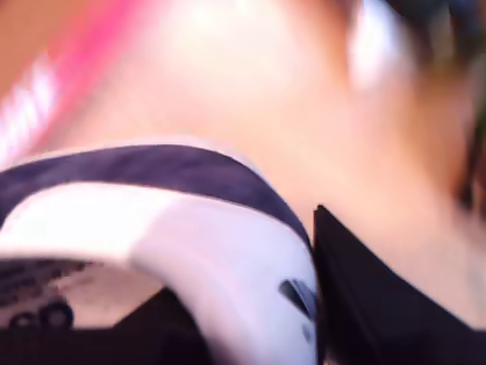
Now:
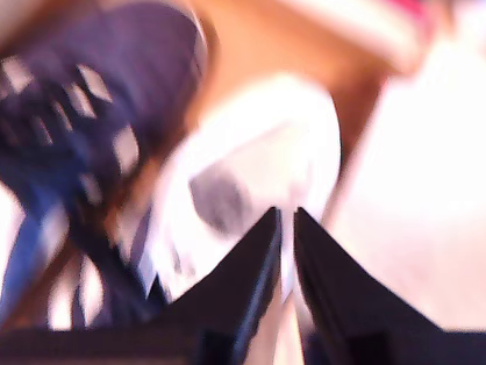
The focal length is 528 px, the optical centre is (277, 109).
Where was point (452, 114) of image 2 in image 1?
[246, 17]
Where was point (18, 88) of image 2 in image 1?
out of view
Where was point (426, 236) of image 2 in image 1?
[205, 99]
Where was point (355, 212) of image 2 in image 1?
[149, 72]
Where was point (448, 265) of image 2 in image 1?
[220, 123]
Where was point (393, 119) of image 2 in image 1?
[196, 12]
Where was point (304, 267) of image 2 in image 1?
on the gripper
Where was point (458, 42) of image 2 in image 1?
out of view
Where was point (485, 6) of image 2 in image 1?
out of view
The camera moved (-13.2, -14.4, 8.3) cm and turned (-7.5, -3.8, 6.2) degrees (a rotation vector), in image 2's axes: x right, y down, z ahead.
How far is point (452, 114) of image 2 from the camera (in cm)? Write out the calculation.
Same point in image 1: (246, 17)
Lens distortion: small
Corrected for the turn = (246, 17) rotated by (7.5, 3.8, -6.2) degrees = (267, -54)
Parallax in x = 267 - 452 = -185 px
Pixels from centre = 267 - 277 = -10 px
Depth = (focal length * move right - pixels from centre * move ahead) / parallax = (528 * (-13.2) - (-10) * 8.3) / (-185) = (-6969.6 - (-83)) / (-185) = -6886.6 / (-185) = 37.2 cm
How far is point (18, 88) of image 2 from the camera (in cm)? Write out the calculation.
Same point in image 1: out of view, so can't triangulate
Estimated depth: about 26.0 cm
